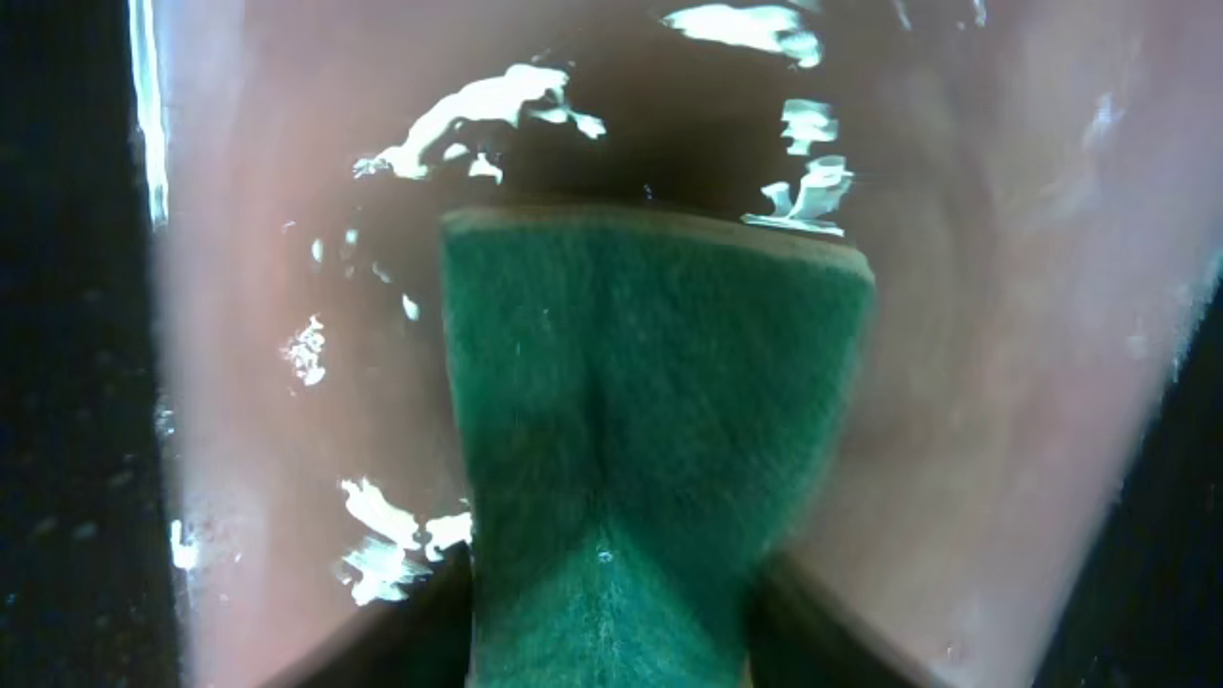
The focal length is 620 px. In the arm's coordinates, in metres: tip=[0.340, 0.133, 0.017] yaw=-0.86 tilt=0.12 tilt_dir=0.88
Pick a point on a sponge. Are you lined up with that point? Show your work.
Sponge: pixel (652, 327)
Going straight down, the gripper lands at: (604, 569)
Error right in the image ≈ 0.006 m
Error up in the image ≈ 0.039 m
Image right, in the arm's axes = (cos(yaw), sin(yaw)) = (cos(-0.86), sin(-0.86)) = (0.652, -0.758)
Image up, in the arm's axes = (-sin(yaw), cos(yaw)) = (0.758, 0.652)
Move = error right × image right + error up × image up = 0.006 × (0.652, -0.758) + 0.039 × (0.758, 0.652) = (0.033, 0.021) m
Goal = tip + move = (0.340, 0.133) + (0.033, 0.021) = (0.373, 0.154) m
Length of the move = √(0.033² + 0.021²) = 0.039 m
Lined up (within 0.02 m)? 0.039 ≥ 0.02, so no
